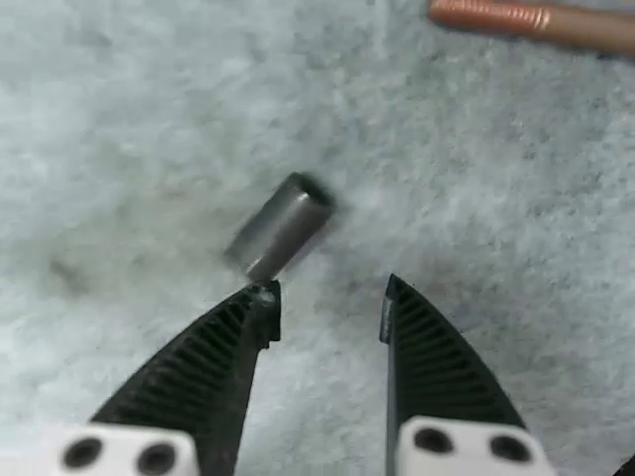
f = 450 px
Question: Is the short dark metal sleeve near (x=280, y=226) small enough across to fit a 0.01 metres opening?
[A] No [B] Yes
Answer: [A]

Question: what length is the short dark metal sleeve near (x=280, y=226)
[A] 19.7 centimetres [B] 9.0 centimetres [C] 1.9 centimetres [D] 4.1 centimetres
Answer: [D]

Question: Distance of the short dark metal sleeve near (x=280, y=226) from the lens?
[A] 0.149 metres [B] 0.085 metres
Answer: [A]

